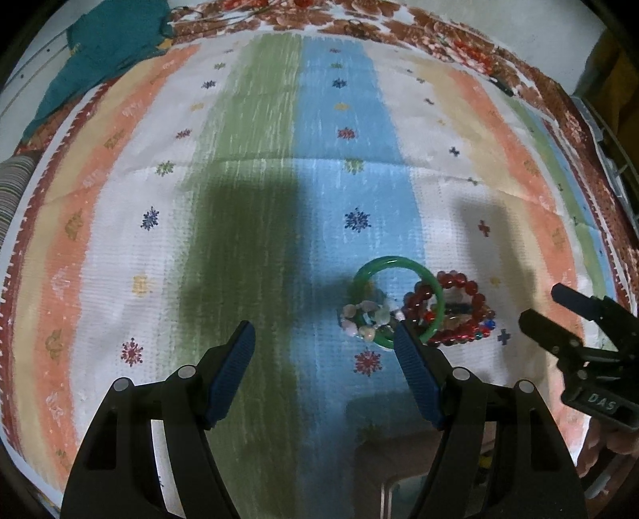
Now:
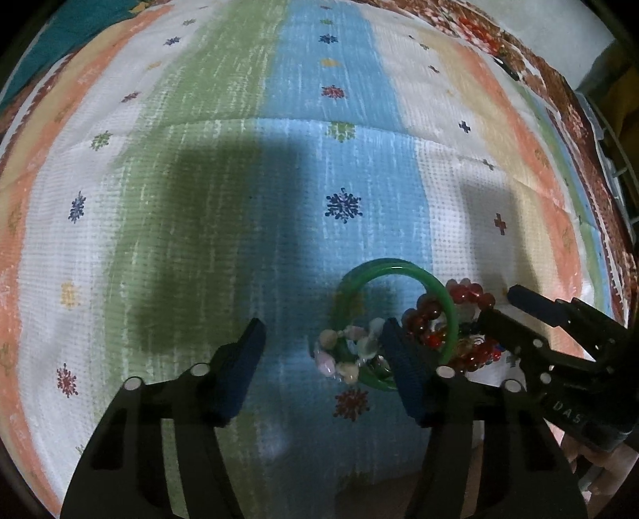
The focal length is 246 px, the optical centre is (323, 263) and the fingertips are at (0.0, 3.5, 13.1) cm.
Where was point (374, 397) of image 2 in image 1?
[385, 360]
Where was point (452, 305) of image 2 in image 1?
[441, 290]
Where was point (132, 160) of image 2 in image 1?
[199, 186]
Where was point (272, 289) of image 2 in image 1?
[309, 277]
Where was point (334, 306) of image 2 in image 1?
[353, 289]
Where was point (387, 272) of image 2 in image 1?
[391, 265]
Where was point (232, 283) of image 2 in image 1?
[281, 272]
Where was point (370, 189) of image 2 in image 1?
[376, 207]
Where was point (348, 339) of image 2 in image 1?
[363, 312]
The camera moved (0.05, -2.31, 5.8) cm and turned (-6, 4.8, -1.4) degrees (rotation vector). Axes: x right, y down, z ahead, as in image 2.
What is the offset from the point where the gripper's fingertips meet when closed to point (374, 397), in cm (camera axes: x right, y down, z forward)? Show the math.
Same point in image 1: (385, 360)
Lens distortion: too large to triangulate
Estimated depth ~ 12.5 cm
Right of the camera ~ 2.9 cm
Down from the camera ~ 7.8 cm
From the fingertips = (right, down, depth) - fingertips = (2.9, 7.8, 12.5) - (0.0, 3.5, 13.1) = (2.9, 4.3, -0.6) cm
Between the fingers? no
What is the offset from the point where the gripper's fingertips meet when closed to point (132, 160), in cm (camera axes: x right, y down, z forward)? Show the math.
Same point in image 1: (199, 186)
Lens distortion: too large to triangulate
Estimated depth ~ 11.7 cm
Right of the camera ~ -12.9 cm
Down from the camera ~ -6.9 cm
From the fingertips = (right, down, depth) - fingertips = (-12.9, -6.9, 11.7) - (0.0, 3.5, 13.1) = (-12.9, -10.4, -1.4) cm
Between the fingers? no
